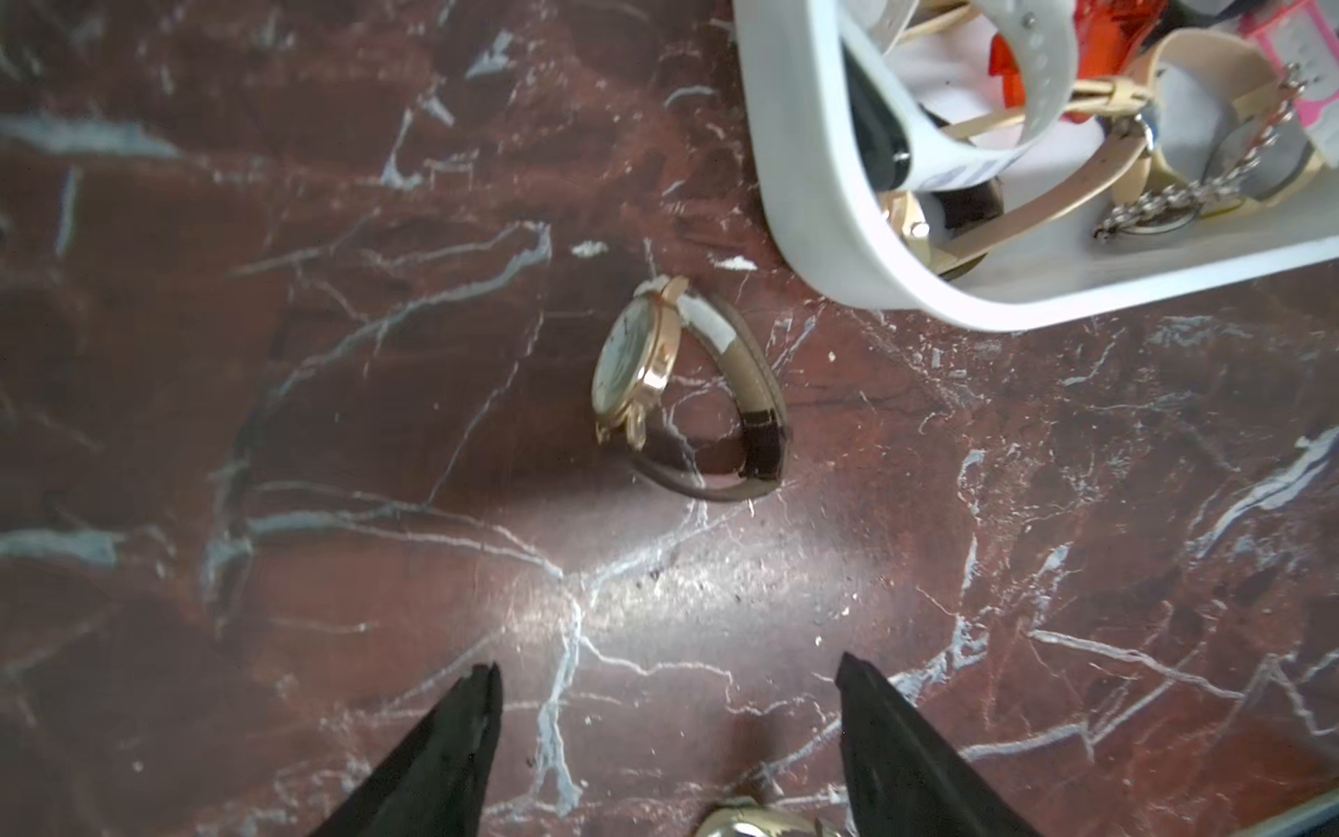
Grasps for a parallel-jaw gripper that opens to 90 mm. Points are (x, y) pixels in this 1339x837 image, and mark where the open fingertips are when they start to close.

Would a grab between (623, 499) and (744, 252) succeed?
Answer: Yes

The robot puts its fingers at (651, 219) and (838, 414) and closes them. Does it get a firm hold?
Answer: No

